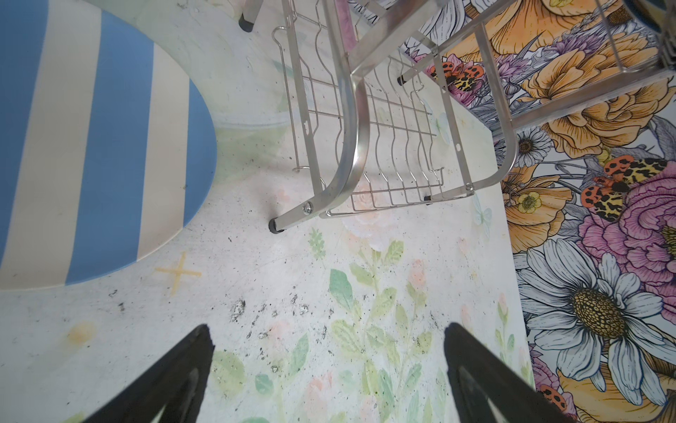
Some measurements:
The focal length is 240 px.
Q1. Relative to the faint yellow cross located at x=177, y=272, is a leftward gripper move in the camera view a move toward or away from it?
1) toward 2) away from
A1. 1)

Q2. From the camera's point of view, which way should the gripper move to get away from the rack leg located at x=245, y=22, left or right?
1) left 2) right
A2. 2)

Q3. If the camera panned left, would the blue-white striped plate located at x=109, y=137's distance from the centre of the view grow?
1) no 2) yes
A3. 1)

